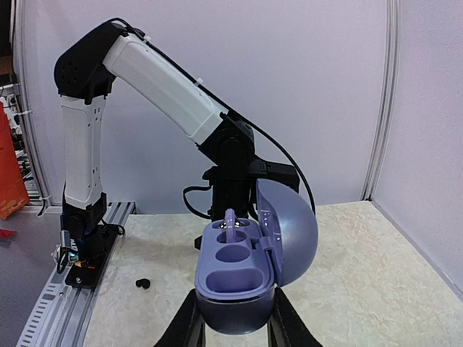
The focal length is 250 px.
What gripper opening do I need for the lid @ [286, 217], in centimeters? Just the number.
2.3

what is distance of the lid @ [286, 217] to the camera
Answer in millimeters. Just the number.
90

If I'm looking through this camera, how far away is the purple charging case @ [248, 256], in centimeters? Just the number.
9.0

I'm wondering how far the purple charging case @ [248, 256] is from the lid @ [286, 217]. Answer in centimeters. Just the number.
2.1

